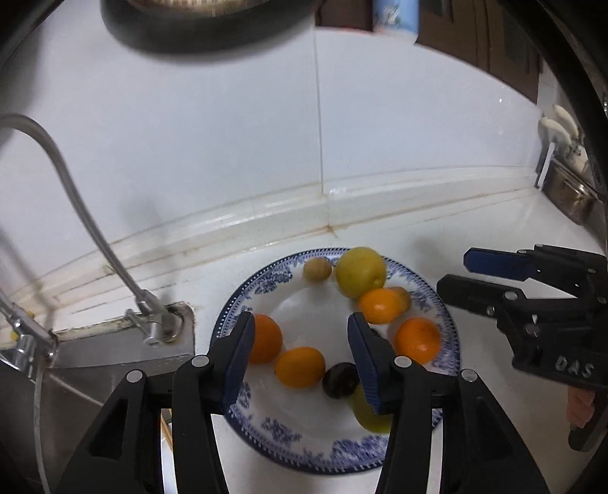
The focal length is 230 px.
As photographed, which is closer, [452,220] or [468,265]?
[468,265]

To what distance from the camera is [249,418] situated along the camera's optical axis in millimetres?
137

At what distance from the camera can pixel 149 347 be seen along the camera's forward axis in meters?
0.206

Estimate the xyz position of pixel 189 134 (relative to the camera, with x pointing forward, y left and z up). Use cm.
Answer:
(18.3, 10.7, 11.8)

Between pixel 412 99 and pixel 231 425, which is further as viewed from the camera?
pixel 412 99

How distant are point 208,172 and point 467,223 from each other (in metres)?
0.367

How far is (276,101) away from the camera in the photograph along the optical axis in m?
0.187

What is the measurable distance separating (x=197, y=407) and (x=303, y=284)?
180 millimetres

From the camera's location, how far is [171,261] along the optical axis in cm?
25.7

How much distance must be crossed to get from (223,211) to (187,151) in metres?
0.082

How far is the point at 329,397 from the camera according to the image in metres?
0.152

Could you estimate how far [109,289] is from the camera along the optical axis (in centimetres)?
24.2

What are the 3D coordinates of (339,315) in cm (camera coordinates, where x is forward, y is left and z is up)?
(20.4, -3.4, -5.2)

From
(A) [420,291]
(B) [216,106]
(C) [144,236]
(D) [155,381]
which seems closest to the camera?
(D) [155,381]

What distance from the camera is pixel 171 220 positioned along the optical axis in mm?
237

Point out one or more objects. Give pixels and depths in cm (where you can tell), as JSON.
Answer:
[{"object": "curved tap", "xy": [87, 224]}, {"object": "steel pot", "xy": [570, 189]}, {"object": "brown kiwi", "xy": [317, 269], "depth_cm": 23.1}, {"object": "dark plum", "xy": [339, 380], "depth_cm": 14.2}, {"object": "steel sink", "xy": [76, 380]}, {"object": "yellow pear", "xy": [360, 271], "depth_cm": 19.2}]

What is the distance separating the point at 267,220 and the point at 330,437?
8.91 inches

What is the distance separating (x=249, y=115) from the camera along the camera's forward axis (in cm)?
19.0
